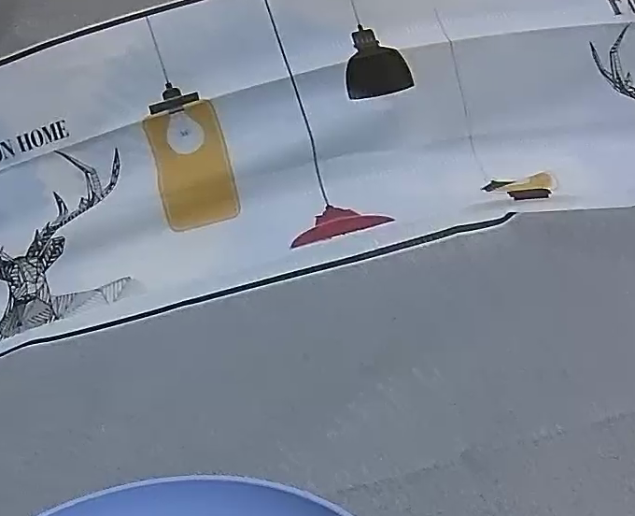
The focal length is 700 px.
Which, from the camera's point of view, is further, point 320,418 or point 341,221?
point 341,221

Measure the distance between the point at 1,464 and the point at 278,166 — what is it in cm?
32.8

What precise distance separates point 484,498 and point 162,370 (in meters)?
0.209

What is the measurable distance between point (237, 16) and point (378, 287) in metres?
0.273

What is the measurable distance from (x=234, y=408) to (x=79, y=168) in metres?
0.309

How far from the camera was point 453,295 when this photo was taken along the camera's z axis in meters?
0.411

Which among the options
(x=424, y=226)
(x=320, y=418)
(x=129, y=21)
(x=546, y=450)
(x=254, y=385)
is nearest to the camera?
(x=546, y=450)

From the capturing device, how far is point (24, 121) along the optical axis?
55.2 cm

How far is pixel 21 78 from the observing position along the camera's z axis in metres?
0.545

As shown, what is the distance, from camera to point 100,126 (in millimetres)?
563

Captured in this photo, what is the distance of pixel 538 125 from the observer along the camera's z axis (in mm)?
591

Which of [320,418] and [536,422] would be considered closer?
[536,422]

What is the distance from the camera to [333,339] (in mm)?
391

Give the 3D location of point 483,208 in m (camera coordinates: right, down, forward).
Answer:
(0.122, -0.039, 0.503)

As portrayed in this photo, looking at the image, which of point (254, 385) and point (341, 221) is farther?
point (341, 221)

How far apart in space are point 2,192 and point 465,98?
40.3 centimetres

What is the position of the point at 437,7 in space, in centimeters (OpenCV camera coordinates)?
(11.0, -21.7, 57.3)

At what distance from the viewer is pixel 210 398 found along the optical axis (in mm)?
361

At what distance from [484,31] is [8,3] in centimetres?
40.0

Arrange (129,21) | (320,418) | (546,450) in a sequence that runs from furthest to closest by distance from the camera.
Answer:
(129,21) → (320,418) → (546,450)

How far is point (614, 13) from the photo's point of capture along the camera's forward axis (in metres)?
0.582

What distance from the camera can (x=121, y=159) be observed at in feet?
1.864

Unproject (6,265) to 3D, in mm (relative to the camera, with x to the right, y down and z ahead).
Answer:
(-259, -1, 548)
